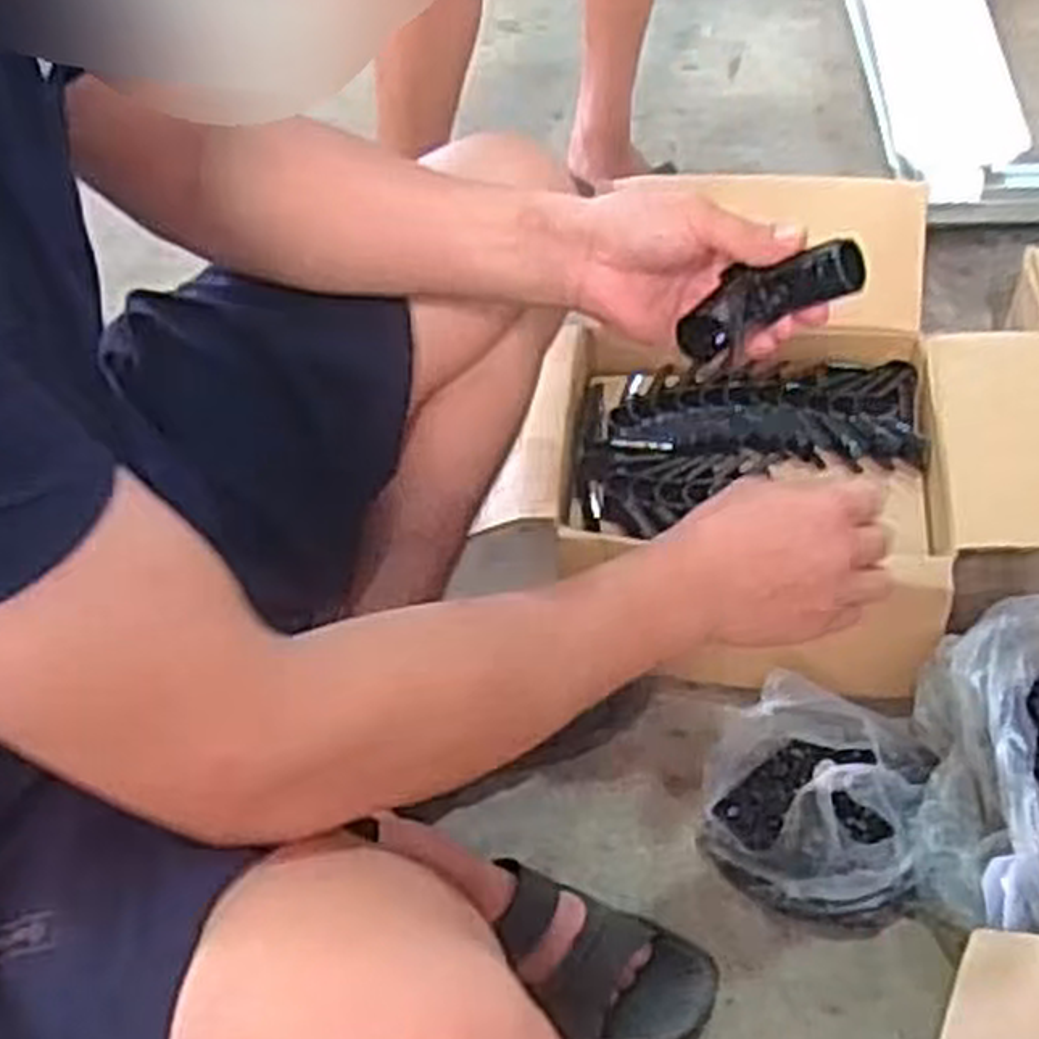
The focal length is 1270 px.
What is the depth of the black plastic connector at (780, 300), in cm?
70.8
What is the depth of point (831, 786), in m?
0.87
